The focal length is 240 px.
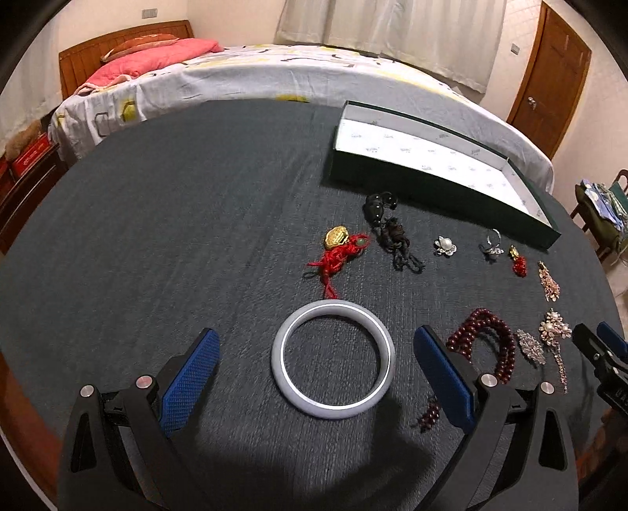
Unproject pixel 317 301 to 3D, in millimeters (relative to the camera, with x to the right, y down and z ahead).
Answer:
(0, 23, 144)

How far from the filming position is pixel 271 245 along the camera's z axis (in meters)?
0.17

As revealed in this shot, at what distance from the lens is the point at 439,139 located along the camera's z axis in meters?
0.34

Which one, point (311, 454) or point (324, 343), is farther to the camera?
point (324, 343)

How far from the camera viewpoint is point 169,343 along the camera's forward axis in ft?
0.39

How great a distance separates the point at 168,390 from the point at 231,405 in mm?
53

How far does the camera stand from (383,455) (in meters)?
0.10

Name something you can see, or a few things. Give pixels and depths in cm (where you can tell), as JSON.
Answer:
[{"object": "pale jade bangle", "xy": [332, 358]}, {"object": "round table", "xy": [157, 220], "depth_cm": 17.8}, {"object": "dark red bead bracelet", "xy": [486, 340]}, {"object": "bed", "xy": [274, 74], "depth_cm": 44.7}, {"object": "black pendant", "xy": [386, 228], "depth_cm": 19.4}, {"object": "gold-and-red knot charm", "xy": [338, 251], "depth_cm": 16.3}]

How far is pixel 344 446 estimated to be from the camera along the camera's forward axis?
0.10 m

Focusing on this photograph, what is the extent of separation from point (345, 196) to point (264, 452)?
0.686 feet

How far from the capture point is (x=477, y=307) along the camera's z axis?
0.16 metres

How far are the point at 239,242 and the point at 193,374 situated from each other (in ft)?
0.36

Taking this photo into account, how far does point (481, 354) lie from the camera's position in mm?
135

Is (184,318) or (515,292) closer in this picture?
(184,318)

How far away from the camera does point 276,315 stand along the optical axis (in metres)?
0.14

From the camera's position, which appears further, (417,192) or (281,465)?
(417,192)

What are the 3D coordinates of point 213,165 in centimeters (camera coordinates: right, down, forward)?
(-11.5, -10.9, 23.5)

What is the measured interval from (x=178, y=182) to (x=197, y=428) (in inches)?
8.85
